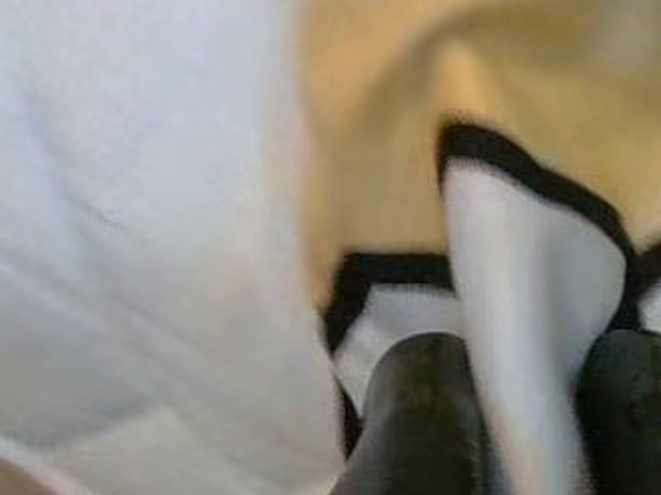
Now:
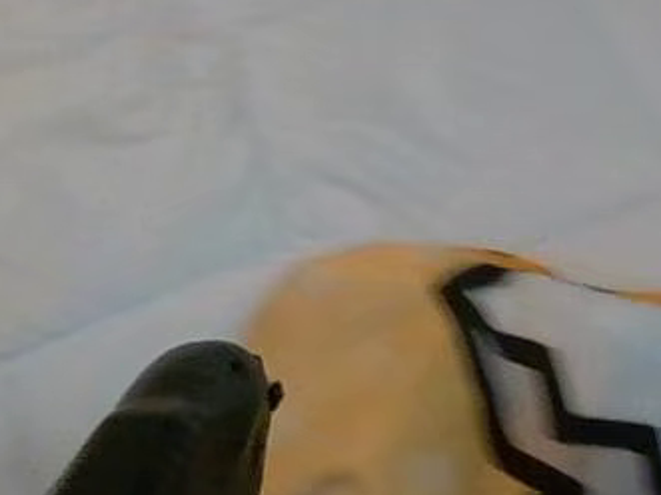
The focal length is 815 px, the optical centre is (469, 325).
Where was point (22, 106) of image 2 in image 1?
out of view
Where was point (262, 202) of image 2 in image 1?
out of view
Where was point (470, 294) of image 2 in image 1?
out of view
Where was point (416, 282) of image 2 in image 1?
out of view
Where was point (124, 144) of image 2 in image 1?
out of view
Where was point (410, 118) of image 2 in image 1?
out of view
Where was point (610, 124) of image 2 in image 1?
out of view
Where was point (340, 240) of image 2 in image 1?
out of view
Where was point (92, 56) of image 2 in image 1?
out of view
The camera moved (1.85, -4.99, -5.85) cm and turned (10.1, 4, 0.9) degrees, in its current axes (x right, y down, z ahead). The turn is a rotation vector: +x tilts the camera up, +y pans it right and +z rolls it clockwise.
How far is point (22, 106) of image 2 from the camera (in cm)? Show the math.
In image 1: out of view, so can't triangulate
Estimated depth ≈ 25.9 cm
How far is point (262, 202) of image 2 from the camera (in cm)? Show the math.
In image 1: out of view, so can't triangulate
Estimated depth ≈ 23.9 cm
